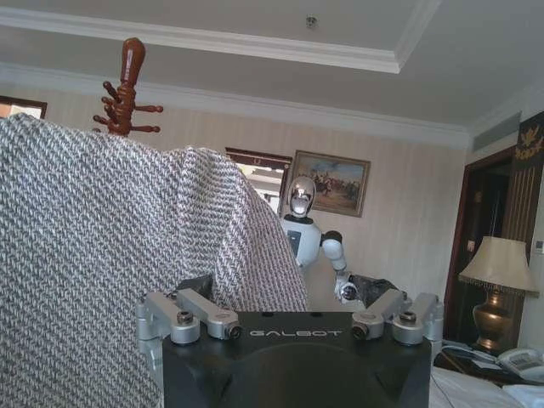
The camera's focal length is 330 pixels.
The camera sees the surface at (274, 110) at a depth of 3.74 meters.
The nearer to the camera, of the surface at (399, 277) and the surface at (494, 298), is the surface at (494, 298).
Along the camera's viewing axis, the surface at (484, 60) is 2.27 meters out.
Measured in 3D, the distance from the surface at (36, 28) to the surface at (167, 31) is 1.26 meters.
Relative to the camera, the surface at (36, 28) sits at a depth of 2.99 meters.
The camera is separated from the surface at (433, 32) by 2.08 meters.
